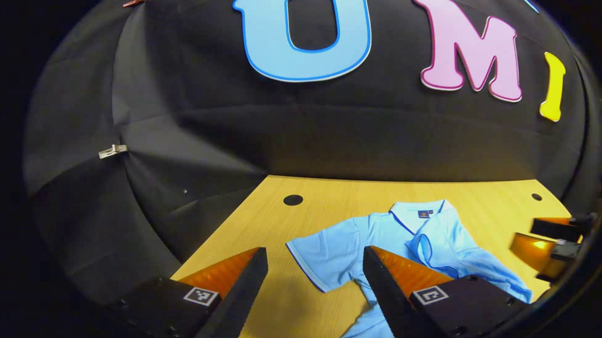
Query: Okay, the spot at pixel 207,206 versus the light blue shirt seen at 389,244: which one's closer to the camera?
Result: The light blue shirt seen at 389,244
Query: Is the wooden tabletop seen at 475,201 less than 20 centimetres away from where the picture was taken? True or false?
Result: False
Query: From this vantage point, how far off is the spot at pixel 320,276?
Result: 28.9 centimetres
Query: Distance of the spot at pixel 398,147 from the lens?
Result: 46.2 centimetres
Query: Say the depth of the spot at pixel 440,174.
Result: 48.0 centimetres
